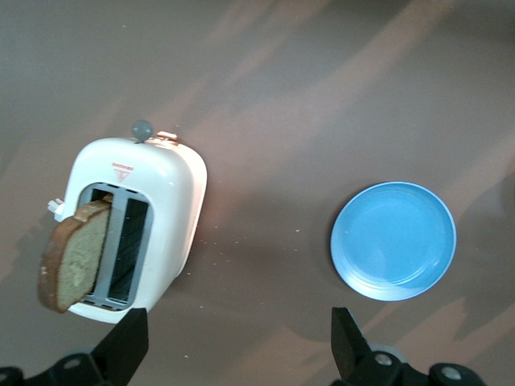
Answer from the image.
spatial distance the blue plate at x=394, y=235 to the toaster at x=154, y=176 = 39.2 cm
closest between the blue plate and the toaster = the toaster
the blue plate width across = 20.0 cm
